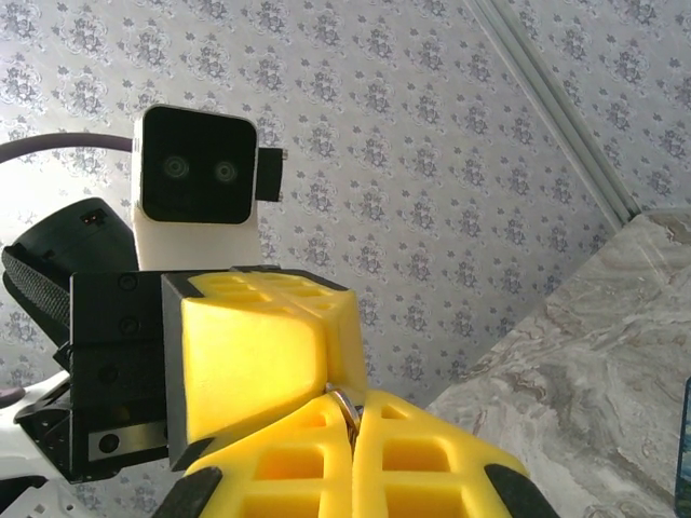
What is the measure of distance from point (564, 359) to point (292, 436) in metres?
0.563

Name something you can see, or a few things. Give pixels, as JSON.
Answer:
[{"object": "metal ring", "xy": [341, 403]}]

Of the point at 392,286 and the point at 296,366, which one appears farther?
the point at 392,286

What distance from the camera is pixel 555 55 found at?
66.6 centimetres

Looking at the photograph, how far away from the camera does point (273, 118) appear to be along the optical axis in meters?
0.656

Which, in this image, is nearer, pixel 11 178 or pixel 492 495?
pixel 492 495

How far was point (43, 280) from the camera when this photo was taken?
0.650 feet

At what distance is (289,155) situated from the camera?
664 mm

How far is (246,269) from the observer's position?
15.6 cm

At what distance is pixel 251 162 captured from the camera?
0.168 m

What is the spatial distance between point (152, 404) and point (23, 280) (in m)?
0.113

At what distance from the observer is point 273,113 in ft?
2.150

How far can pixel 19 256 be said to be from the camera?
0.197 meters

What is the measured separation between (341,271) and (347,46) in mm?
359

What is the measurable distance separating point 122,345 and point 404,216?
0.596 m

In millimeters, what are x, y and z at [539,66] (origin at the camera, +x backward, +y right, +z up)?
(-695, 320, 321)

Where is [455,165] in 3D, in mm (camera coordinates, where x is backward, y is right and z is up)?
(-712, 183, 159)

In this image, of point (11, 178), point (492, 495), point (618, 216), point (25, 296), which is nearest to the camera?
point (492, 495)
